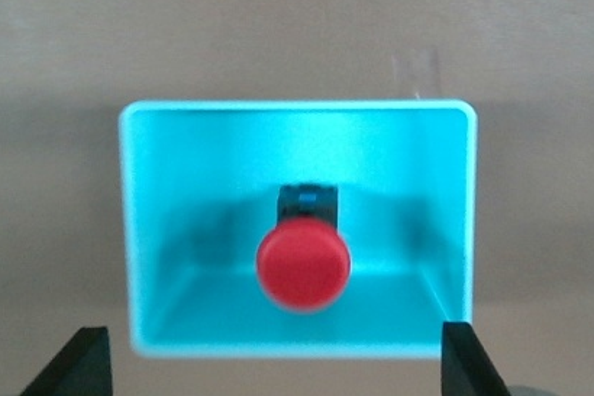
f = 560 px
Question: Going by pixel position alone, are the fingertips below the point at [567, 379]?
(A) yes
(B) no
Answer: (B)

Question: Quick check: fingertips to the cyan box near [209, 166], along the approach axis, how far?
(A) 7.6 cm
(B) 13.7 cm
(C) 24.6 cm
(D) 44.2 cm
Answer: (B)

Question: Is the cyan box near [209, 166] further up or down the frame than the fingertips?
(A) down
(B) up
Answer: (B)

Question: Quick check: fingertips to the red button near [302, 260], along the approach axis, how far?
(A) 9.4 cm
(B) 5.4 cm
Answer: (B)

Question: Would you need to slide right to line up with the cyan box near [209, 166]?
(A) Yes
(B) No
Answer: (B)

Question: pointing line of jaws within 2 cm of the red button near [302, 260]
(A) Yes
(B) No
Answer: (A)

